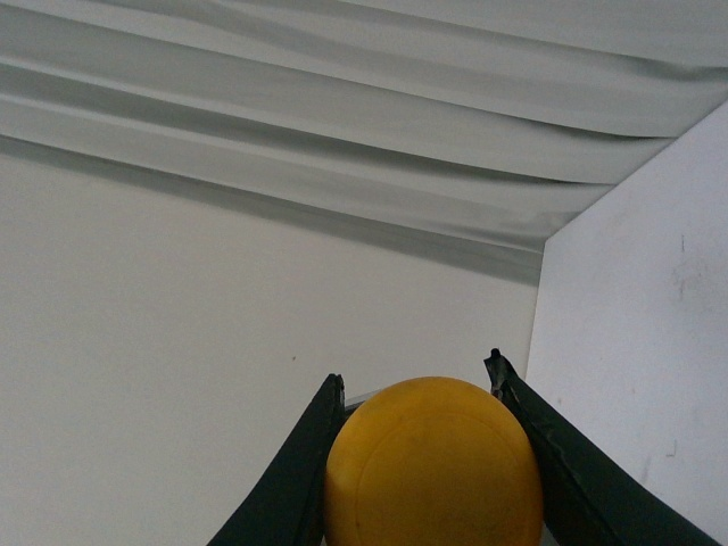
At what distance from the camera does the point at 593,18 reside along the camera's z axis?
0.356m

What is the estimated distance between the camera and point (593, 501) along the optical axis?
2.50 inches

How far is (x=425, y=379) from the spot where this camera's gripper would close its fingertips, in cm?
2.1

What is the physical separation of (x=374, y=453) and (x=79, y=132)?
81.8cm

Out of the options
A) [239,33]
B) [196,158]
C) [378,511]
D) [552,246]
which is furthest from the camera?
[552,246]

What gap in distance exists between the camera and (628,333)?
53.1 centimetres

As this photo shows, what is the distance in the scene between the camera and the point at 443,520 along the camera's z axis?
0.228ft

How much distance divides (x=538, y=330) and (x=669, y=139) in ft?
1.252

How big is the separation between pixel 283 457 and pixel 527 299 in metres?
0.834

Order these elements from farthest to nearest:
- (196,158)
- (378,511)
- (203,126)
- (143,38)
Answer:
(196,158)
(203,126)
(143,38)
(378,511)

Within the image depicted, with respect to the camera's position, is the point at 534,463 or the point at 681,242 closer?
the point at 534,463

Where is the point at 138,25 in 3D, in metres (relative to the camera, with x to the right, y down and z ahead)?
(-0.228, -0.255, 0.451)

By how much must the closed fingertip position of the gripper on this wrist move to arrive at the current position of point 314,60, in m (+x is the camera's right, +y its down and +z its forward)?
(-0.059, -0.244, 0.357)

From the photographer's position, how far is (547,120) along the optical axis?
496 mm

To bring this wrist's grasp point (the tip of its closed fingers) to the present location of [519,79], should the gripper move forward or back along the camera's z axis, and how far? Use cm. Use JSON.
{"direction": "forward", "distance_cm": 34.0}

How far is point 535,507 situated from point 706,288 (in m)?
0.459

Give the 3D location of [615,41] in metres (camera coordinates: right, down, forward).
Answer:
(0.211, -0.200, 0.377)

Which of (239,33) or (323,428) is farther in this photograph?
(239,33)

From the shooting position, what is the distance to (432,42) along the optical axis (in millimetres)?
411

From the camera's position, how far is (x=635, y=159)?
56.0cm

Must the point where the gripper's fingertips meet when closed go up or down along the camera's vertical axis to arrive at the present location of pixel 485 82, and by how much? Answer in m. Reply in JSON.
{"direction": "up", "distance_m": 0.219}

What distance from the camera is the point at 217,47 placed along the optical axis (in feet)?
1.510

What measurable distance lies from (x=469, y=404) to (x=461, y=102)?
1.534ft

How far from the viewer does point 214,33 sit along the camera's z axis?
444 mm

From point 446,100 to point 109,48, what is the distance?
374mm

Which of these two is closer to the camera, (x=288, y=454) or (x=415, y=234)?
(x=288, y=454)

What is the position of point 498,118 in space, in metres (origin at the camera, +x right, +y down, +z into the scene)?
(0.150, -0.179, 0.505)
